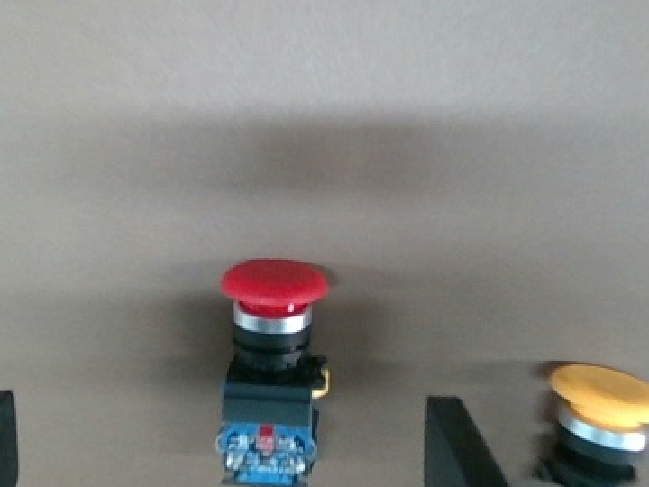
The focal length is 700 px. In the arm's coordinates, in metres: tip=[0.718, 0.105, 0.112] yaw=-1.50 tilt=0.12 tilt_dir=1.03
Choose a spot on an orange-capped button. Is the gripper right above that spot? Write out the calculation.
Orange-capped button: pixel (603, 410)
Spot straight below the gripper: (263, 316)
Error right in the image: about 0.118 m
Error up in the image: about -0.032 m
Image right, in the arm's axes = (cos(yaw), sin(yaw)) = (cos(-1.50), sin(-1.50)) = (0.071, -0.997)
Image up, in the arm's axes = (-sin(yaw), cos(yaw)) = (0.997, 0.071)
Move = error right * image right + error up * image up = 0.118 * (0.071, -0.997) + (-0.032) * (0.997, 0.071) = (-0.024, -0.120) m
Target = tip + move = (0.718, 0.105) + (-0.024, -0.120) = (0.694, -0.015) m
Distance to move = sqrt((-0.024)^2 + (-0.120)^2) = 0.122 m
Lined up (within 0.02 m)? 0.122 >= 0.02, so no
